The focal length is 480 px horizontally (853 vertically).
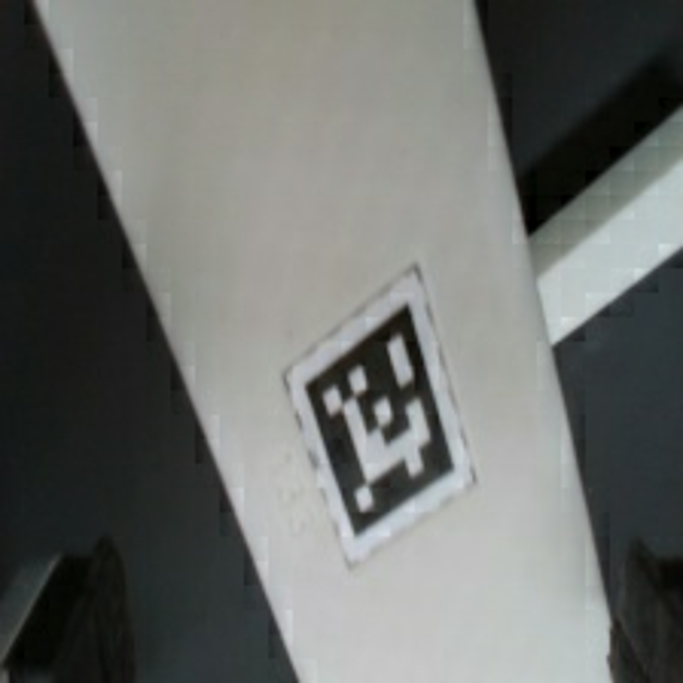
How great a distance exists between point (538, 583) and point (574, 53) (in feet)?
0.583

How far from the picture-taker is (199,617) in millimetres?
322

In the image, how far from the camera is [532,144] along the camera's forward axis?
0.232 metres

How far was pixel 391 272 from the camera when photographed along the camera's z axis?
0.078 meters

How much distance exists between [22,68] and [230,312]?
0.770ft

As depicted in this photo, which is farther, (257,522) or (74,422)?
(74,422)

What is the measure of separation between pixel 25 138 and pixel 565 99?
0.901 feet

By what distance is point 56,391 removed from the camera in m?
0.293

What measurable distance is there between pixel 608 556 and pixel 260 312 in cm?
26.8

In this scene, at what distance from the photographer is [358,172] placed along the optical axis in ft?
0.247

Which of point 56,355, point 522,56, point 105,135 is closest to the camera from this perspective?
point 105,135

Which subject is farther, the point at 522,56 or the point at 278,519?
the point at 522,56

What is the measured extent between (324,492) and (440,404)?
0.023 metres

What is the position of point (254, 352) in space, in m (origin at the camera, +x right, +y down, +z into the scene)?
(-0.016, 0.002, 0.083)

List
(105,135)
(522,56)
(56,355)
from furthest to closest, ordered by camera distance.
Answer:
(56,355) > (522,56) > (105,135)

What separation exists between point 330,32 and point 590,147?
0.652ft

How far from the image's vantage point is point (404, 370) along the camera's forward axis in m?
0.082

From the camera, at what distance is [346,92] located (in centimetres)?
7.3

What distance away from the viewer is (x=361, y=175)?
0.075m

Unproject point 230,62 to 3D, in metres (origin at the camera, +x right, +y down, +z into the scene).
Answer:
(-0.017, -0.023, 0.072)

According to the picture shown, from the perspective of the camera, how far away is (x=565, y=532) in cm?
8.7

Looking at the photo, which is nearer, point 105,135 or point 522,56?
point 105,135

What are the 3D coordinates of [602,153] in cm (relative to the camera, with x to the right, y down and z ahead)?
(12.1, -4.9, 22.9)
